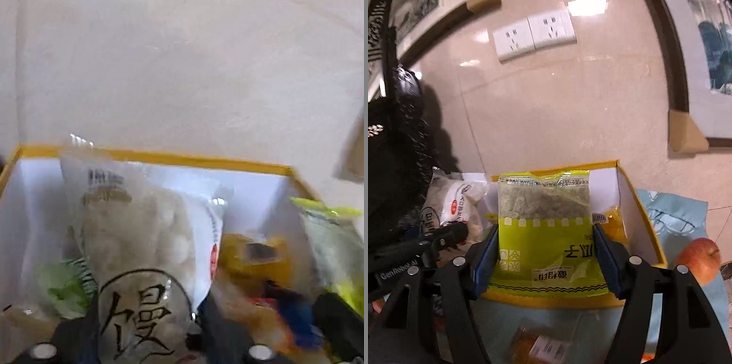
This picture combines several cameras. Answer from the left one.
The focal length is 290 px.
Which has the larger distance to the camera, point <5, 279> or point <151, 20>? point <151, 20>
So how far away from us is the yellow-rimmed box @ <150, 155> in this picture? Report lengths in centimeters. ~30.2 cm
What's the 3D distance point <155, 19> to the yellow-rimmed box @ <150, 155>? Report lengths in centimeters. ~15.4 cm
